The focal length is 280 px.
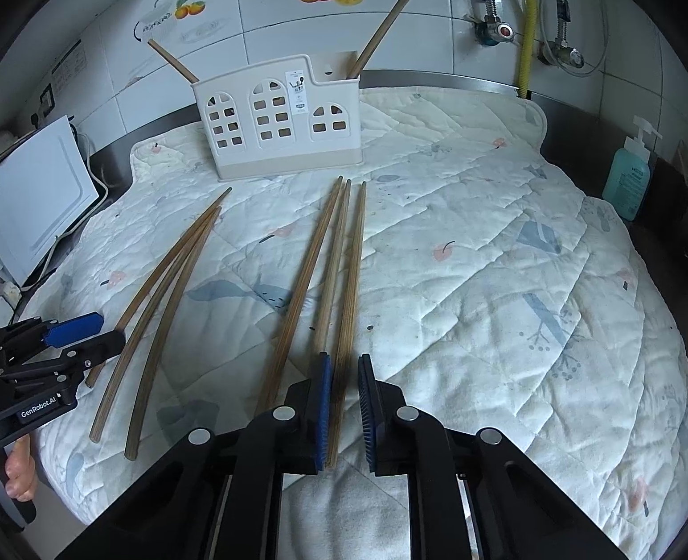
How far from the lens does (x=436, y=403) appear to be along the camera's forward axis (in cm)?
11.1

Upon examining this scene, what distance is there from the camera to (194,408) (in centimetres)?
11.8

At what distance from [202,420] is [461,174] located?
0.326 m

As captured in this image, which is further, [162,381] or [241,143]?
[241,143]

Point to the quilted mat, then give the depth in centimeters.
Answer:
(498, 266), 16.9 centimeters

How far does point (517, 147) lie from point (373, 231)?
0.354m

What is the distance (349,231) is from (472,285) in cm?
9.8

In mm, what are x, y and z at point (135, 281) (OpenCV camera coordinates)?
(-188, -1, 196)

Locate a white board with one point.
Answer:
(30, 199)

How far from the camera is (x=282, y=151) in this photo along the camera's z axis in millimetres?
292

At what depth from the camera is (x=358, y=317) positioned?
0.150 meters

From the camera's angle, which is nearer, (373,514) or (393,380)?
(373,514)

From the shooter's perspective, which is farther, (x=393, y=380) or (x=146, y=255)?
(x=146, y=255)

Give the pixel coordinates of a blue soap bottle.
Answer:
[629, 177]

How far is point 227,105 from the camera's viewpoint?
0.816 ft

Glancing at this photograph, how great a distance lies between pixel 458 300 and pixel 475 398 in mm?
61

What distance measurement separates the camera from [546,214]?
0.213 metres

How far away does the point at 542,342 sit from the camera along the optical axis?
0.404ft

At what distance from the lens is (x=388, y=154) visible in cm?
32.8

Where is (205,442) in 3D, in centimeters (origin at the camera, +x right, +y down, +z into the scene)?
(-3.8, 4.4, 5.9)
